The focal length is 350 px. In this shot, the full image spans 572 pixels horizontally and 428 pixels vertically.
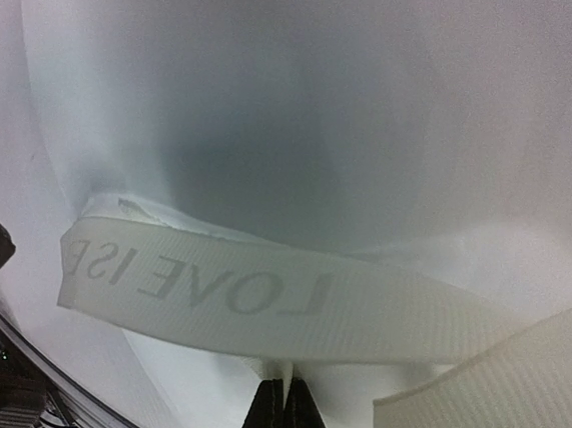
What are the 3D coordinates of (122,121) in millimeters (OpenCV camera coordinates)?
(-62, -35, 118)

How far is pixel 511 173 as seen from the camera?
7.0 centimetres

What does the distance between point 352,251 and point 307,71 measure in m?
0.050

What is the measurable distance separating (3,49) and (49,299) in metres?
0.179

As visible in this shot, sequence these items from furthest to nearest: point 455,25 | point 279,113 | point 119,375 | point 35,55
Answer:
point 119,375 > point 35,55 > point 279,113 > point 455,25

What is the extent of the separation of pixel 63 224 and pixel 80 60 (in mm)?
90

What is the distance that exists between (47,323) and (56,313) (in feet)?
0.132

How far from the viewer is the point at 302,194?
95mm

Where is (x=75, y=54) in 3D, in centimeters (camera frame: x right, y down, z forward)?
(-9.1, -7.0, 11.9)

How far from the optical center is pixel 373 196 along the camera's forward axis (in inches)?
3.42

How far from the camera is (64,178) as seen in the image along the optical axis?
148 millimetres

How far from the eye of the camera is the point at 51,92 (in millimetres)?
134

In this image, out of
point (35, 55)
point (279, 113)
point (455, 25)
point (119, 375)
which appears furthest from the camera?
point (119, 375)

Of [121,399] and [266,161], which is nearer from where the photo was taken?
[266,161]

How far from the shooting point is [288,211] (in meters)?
0.099

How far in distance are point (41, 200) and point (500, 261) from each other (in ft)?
0.720

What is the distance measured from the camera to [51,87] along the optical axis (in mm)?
133

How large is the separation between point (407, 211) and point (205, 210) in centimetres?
6.4

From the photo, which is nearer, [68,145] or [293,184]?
[293,184]

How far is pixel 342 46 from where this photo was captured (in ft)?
0.256

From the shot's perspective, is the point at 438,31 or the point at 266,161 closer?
the point at 438,31

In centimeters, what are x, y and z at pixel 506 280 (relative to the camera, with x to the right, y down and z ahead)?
(5.9, 1.7, 7.8)

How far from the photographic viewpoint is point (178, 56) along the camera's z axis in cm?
9.8
